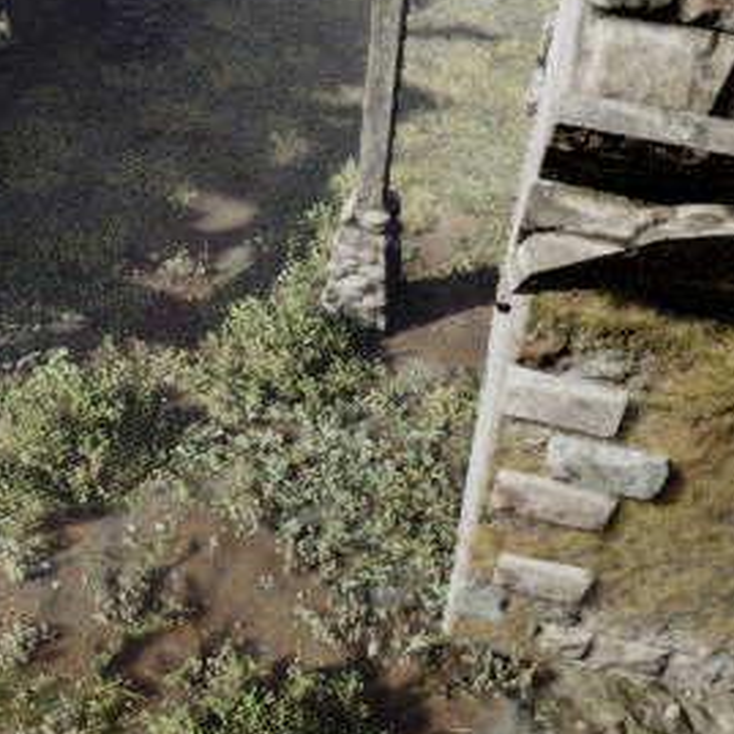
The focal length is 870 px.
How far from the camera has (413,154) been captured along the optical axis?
14.0 metres

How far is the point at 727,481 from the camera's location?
5266 millimetres

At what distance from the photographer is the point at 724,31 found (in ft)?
11.5

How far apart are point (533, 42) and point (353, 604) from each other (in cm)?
1377

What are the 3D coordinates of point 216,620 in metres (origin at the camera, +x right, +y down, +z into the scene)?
(-1.20, 2.03, 7.32)

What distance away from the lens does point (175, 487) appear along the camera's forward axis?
8.38m

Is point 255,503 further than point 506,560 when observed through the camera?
Yes

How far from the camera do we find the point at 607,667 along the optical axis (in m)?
6.91

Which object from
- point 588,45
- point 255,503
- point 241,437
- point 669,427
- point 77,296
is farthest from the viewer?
point 77,296

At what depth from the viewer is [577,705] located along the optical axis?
6.72 m

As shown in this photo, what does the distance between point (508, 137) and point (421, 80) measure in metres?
2.60

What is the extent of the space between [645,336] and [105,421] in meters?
5.79

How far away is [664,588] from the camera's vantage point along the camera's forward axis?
6106 mm

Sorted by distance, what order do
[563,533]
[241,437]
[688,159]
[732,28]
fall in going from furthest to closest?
[241,437] > [563,533] > [732,28] > [688,159]

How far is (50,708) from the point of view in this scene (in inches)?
266

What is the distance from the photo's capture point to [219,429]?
8.89m

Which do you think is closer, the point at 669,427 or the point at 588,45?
the point at 588,45

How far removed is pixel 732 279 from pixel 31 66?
47.0 ft

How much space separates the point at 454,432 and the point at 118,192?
6583 millimetres

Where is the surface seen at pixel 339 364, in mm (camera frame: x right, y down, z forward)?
(-265, -60, 9278)

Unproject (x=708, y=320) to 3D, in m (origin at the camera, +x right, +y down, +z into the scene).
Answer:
(1.80, -0.26, 4.51)

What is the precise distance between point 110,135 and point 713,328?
37.3ft

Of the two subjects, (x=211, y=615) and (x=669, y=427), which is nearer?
(x=669, y=427)
